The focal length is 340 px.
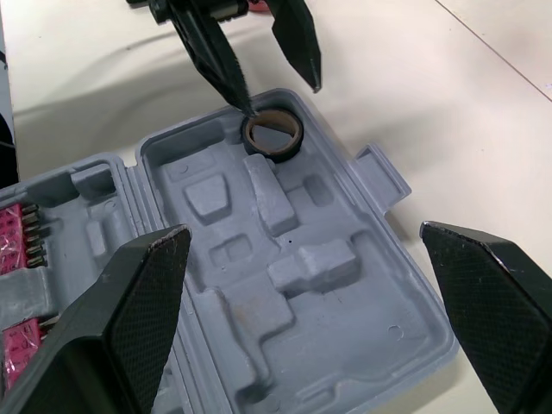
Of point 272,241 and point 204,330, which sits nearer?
point 204,330

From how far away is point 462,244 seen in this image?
0.264 feet

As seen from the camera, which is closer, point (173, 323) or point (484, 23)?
point (173, 323)

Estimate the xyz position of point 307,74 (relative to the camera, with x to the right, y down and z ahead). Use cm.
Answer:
(1.7, -7.5, 19.1)

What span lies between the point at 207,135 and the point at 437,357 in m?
0.193

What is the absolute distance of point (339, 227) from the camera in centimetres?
20.5

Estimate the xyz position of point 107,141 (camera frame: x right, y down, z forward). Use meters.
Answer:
(-0.128, -0.048, 0.252)

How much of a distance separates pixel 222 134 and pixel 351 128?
9.5 cm

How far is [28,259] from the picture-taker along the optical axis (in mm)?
199

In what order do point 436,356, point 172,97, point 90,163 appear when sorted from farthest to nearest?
point 172,97 → point 90,163 → point 436,356

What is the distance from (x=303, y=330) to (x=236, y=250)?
60 millimetres

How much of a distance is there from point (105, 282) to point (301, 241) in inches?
5.70

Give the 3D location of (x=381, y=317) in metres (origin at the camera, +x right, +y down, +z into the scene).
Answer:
(0.056, 0.061, 0.183)

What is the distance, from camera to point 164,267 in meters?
0.081

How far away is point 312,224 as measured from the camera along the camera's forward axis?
20.7 cm

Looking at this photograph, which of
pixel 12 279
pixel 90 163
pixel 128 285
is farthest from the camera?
pixel 90 163

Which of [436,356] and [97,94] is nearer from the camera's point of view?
[436,356]

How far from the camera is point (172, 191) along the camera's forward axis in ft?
0.732

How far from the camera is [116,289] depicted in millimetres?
64

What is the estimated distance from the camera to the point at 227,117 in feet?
0.783

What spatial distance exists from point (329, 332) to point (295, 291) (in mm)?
28

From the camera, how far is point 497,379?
70 mm

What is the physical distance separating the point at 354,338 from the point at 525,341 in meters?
0.127
